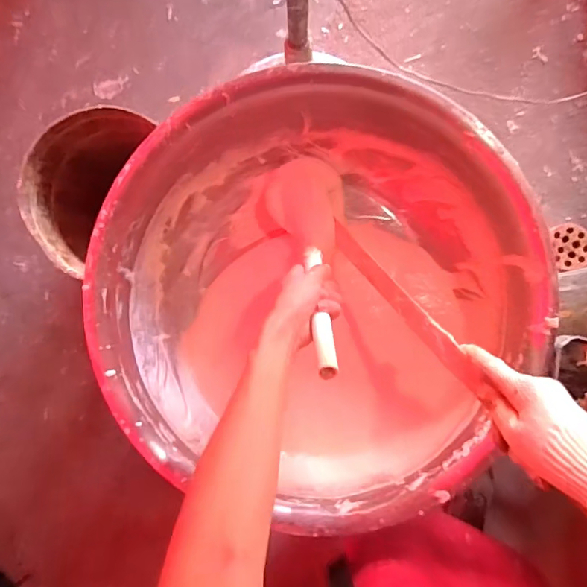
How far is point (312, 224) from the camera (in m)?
0.516
